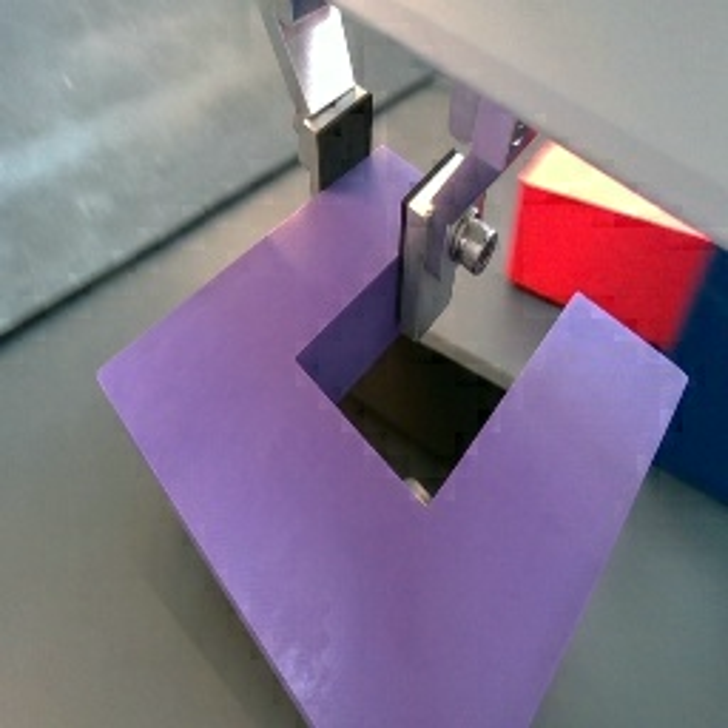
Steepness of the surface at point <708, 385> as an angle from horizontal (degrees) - 90 degrees
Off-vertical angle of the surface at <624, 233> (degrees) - 0 degrees
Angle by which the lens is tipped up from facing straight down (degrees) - 50 degrees
